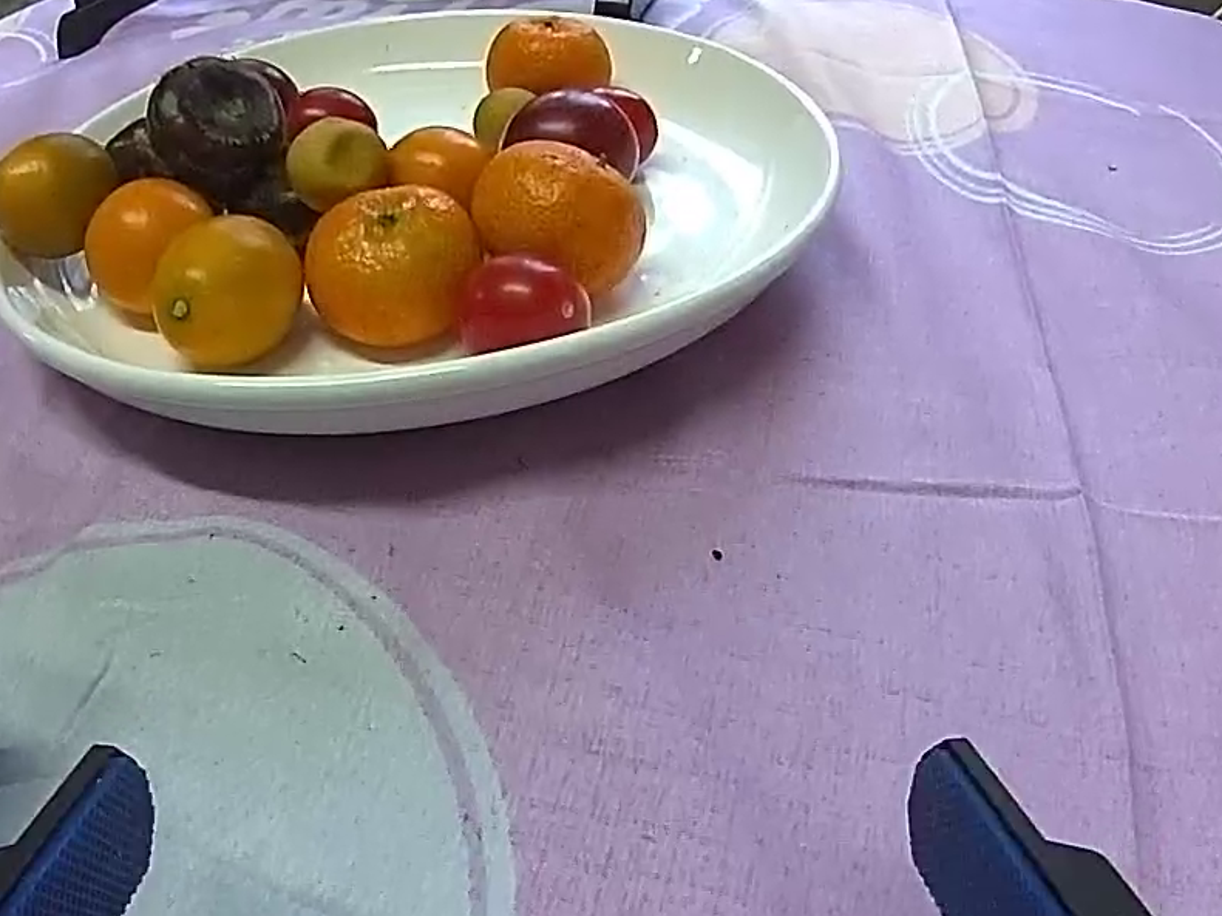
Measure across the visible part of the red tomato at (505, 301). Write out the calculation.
Actual size ≈ 2.6 cm
Edges: (463, 310), (579, 286)
Size in the image = sqrt((579 - 463)^2 + (310 - 286)^2) = 118 px
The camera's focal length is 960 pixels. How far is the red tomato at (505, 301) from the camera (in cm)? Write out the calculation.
Depth = focal length * actual size / size in the image = 960 * 2.6 / 118 = 21.2 cm
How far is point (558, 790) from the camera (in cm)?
15.4
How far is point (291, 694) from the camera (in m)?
0.170
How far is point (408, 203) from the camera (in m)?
0.217
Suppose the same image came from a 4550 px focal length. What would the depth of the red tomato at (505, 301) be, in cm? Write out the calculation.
Depth = focal length * actual size / size in the image = 4550 * 2.6 / 118 = 100.3 cm
